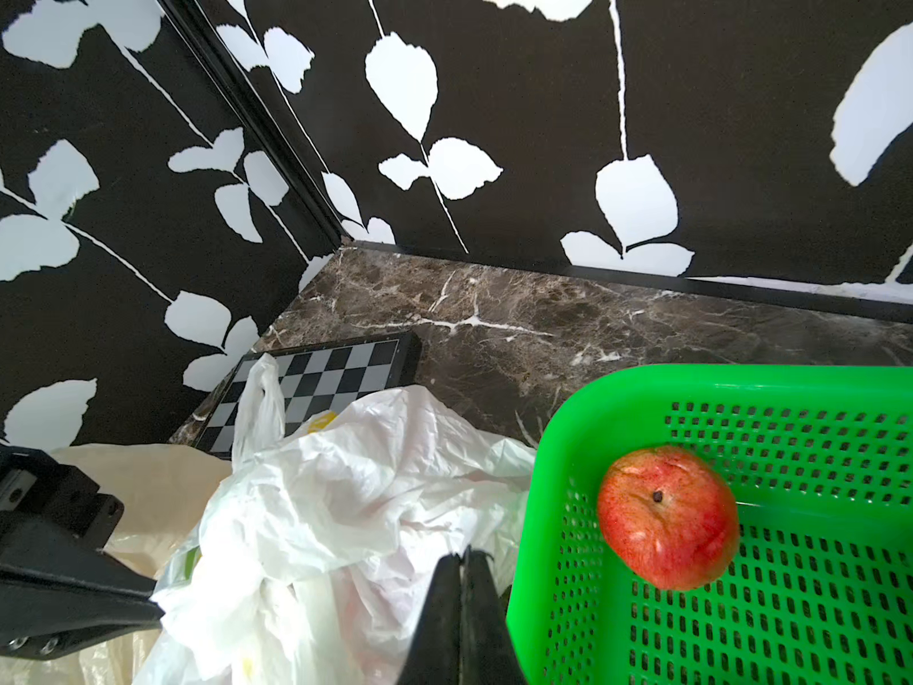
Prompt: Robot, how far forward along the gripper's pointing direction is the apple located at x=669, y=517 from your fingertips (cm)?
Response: 8.7

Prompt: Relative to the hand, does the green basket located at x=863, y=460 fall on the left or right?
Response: right

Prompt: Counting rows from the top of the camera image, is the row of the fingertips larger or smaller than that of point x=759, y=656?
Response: smaller

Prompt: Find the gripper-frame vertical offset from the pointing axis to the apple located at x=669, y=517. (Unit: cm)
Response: 7.9 down

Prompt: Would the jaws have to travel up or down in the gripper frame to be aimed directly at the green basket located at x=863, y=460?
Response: down

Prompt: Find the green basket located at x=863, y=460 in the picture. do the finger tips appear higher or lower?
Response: lower

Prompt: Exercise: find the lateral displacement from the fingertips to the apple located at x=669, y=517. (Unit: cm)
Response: 10.9 right

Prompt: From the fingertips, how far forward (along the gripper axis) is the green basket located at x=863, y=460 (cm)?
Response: 9.8

